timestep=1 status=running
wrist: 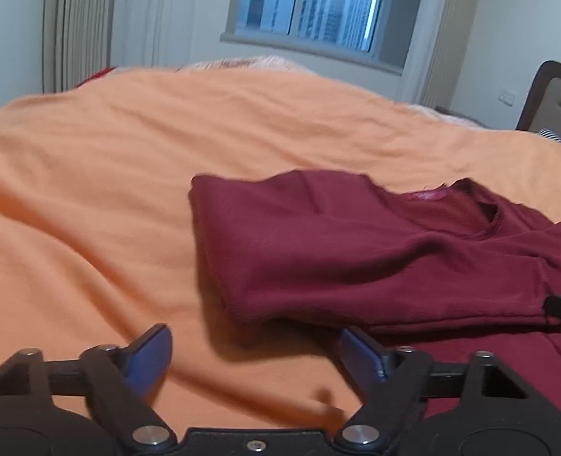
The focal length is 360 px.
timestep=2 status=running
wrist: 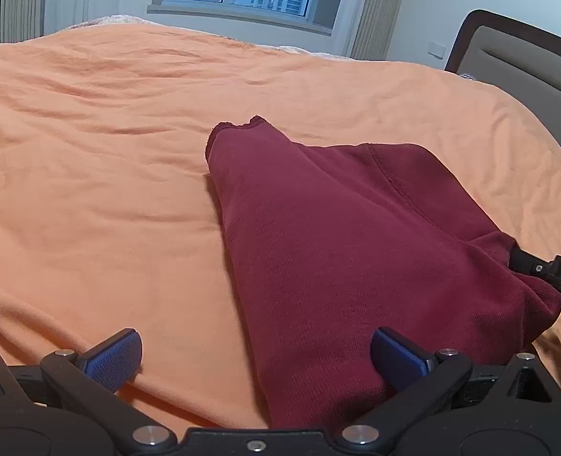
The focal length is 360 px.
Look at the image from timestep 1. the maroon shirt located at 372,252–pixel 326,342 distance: 83 mm
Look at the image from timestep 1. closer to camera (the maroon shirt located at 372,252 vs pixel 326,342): pixel 326,342
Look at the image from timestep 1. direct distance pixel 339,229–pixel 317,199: 48 mm
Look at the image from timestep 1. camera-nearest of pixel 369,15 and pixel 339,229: pixel 339,229
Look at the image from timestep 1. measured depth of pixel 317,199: 312 mm
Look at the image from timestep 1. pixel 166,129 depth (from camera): 356 mm
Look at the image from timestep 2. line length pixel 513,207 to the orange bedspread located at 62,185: 546 mm
